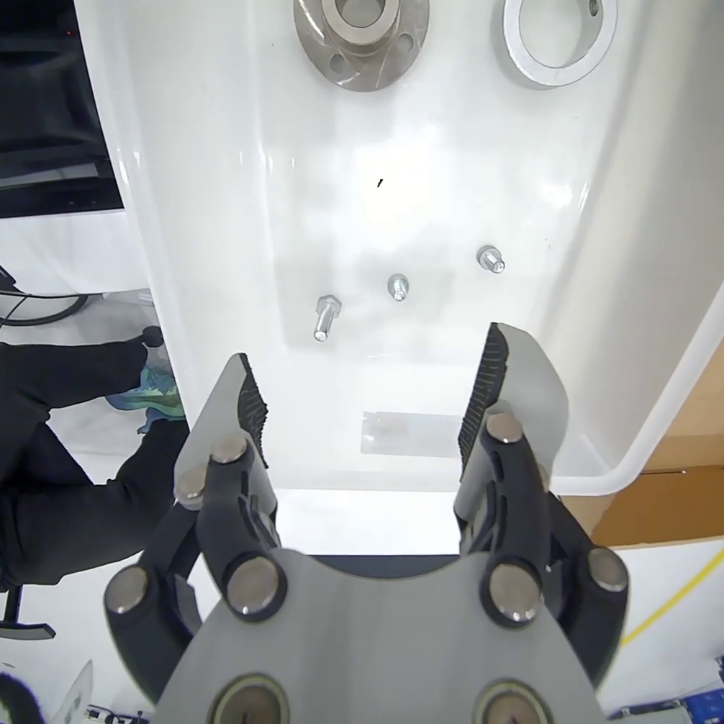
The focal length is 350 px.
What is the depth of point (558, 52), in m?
0.146
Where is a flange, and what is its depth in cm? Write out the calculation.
Pixel: (319, 44)
Endpoints: (299, 38), (424, 38)
Span in the image = 424 - 299 = 125 px
Real span ≈ 5.3 cm
Distance from the camera = focal length · real span / span in the image = 350 · 5.3 / 125 = 14.8 cm
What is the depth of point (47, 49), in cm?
42.9
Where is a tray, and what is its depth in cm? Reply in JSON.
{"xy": [447, 165], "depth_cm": 17.3}
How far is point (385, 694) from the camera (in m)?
0.046
